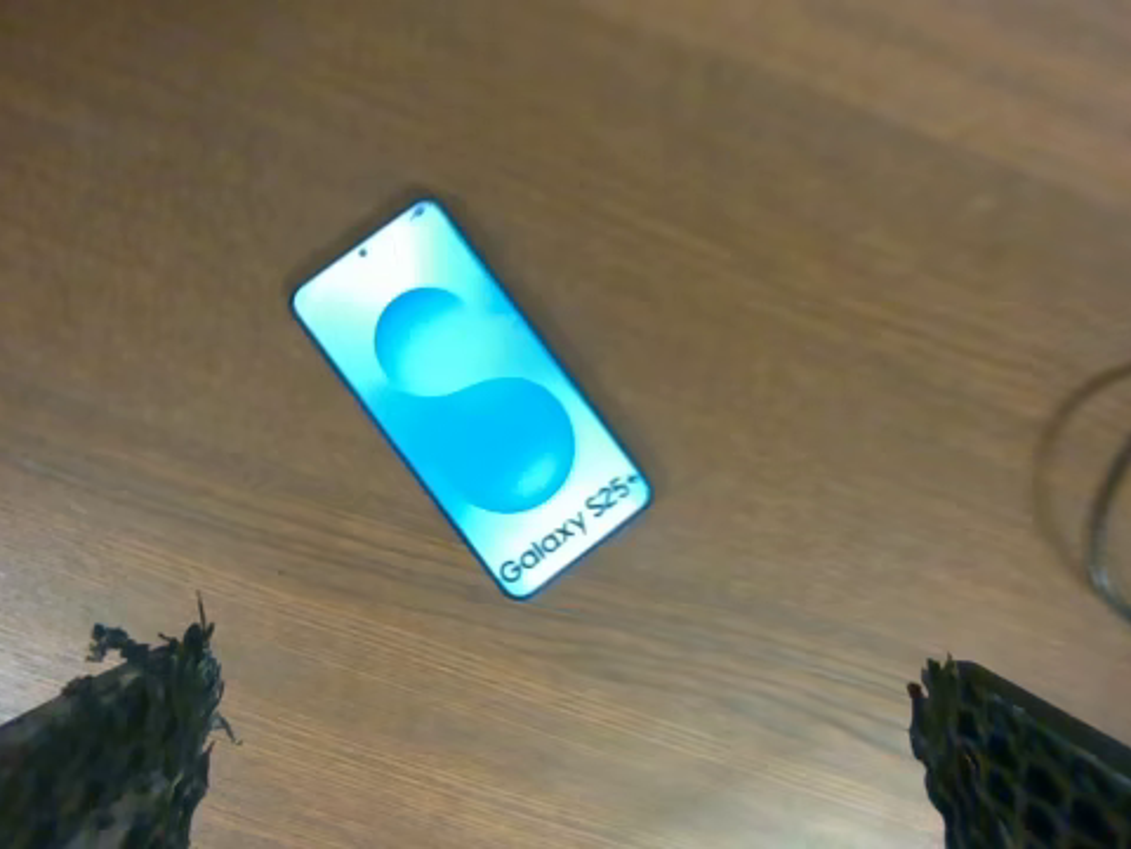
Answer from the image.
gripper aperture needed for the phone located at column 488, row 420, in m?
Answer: 0.074
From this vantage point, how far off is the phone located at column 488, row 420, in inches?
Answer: 12.5
